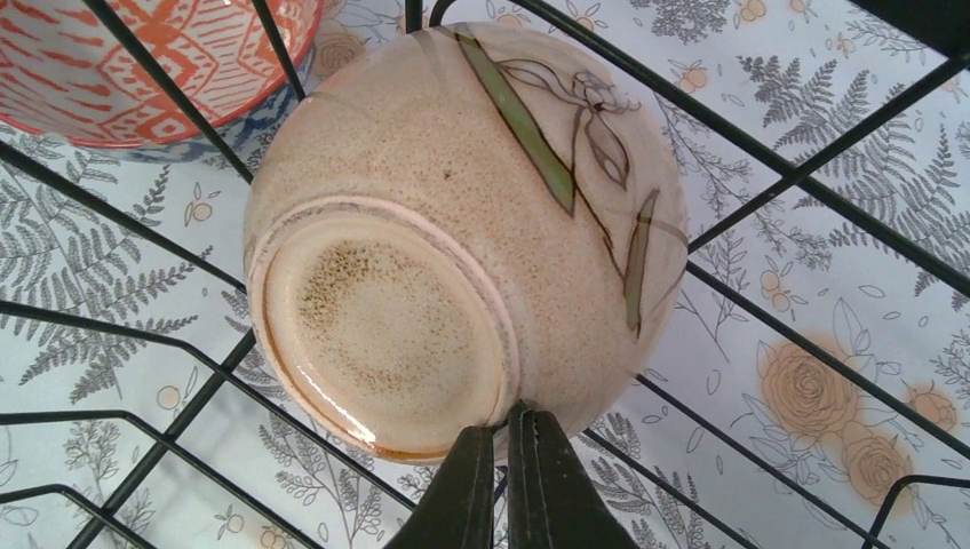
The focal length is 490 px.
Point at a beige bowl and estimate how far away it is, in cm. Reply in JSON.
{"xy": [466, 220], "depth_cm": 8.6}
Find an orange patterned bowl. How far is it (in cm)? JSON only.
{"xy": [79, 92], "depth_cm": 18.3}
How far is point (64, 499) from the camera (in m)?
0.17
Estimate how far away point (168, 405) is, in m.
0.18
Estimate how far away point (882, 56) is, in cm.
25.6
